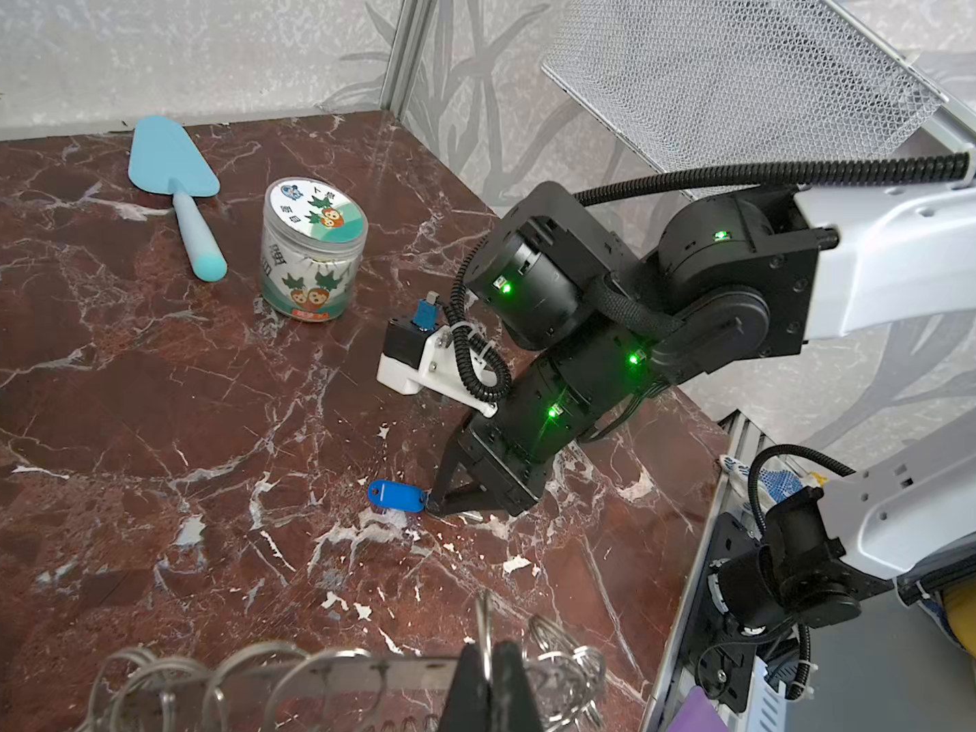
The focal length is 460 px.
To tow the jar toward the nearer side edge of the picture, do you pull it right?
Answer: No
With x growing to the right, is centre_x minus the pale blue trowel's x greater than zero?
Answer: Yes
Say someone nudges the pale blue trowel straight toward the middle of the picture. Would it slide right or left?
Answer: Right
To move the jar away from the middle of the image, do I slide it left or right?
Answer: Left
